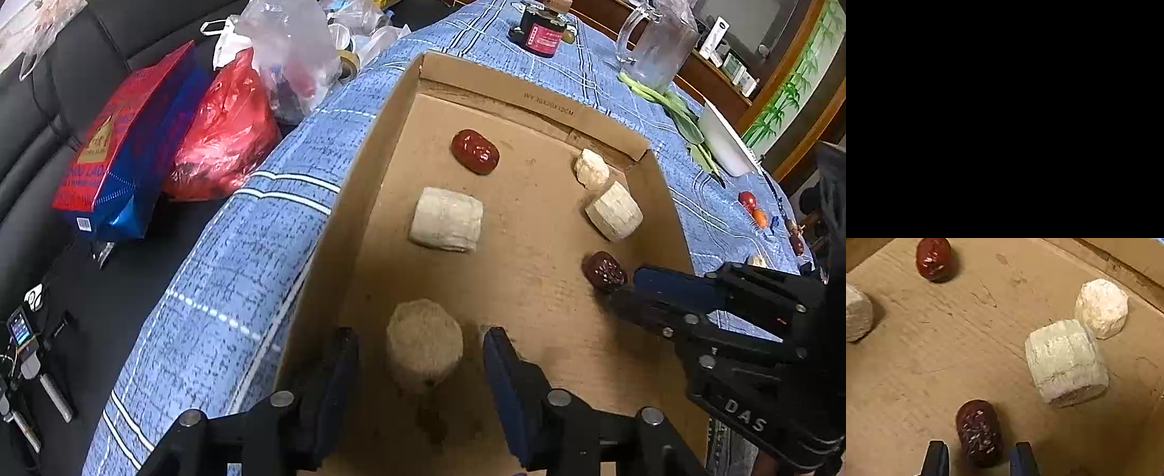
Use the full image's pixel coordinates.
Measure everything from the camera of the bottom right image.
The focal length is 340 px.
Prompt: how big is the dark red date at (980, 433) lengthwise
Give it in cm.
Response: 2.8 centimetres

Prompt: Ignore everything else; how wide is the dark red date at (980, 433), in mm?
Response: 17 millimetres

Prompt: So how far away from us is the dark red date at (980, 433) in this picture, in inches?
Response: 5.1 inches

